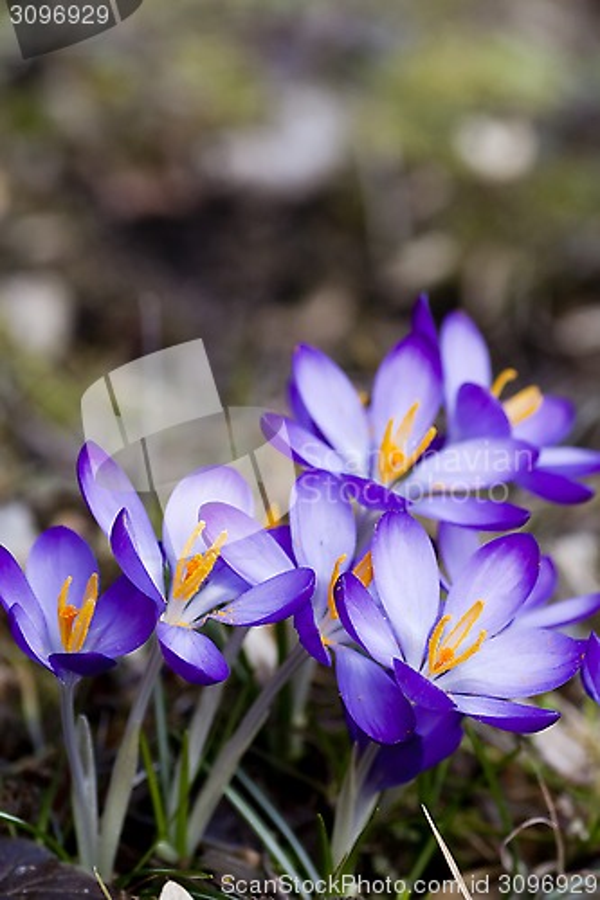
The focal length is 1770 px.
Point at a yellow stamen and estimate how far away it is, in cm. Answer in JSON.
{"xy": [399, 447], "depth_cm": 37.1}
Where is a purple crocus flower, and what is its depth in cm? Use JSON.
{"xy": [319, 616], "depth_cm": 33.9}
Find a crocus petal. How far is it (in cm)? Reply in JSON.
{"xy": [406, 580], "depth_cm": 33.8}
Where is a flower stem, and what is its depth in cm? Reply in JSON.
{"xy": [125, 769], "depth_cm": 34.4}
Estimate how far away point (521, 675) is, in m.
0.34
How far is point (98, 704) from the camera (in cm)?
41.8
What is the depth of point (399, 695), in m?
0.33
